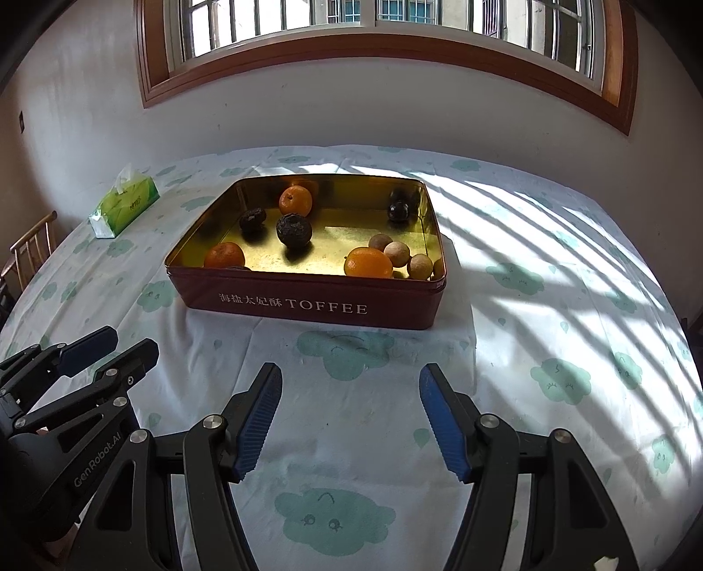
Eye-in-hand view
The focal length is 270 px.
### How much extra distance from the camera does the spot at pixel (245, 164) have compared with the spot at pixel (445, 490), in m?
0.363

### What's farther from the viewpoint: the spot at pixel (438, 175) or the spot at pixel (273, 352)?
spot at pixel (438, 175)

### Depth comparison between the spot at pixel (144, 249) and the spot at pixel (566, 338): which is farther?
spot at pixel (144, 249)

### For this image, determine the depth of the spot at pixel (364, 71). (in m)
0.482

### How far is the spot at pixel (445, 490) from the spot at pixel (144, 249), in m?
0.436

